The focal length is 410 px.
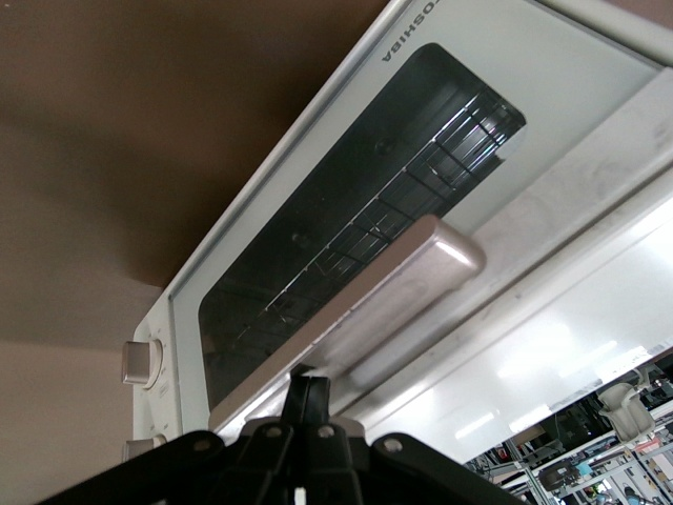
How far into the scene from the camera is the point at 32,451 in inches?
19.40

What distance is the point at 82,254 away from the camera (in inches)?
12.06

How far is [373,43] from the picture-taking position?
229 mm

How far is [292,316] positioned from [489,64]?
0.180 m

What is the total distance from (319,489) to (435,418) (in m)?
0.125

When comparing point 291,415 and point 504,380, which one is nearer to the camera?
point 291,415

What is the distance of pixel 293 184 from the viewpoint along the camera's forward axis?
24.4 centimetres

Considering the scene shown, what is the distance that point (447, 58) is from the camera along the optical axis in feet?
0.607

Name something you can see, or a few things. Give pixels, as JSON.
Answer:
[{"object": "oven door", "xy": [345, 222]}]

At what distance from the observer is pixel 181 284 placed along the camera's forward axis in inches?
12.40

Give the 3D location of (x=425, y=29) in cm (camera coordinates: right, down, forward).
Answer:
(4.2, -11.2, 20.2)

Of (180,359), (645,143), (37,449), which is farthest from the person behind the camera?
(37,449)

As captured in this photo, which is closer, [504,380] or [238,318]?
[504,380]

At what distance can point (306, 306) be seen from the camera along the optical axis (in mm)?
264

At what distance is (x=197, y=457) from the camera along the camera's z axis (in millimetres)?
97

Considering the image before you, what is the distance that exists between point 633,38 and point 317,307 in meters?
0.201

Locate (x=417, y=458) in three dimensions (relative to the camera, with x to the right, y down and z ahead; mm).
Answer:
(18, 49, 95)

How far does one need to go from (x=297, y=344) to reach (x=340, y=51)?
0.197 m
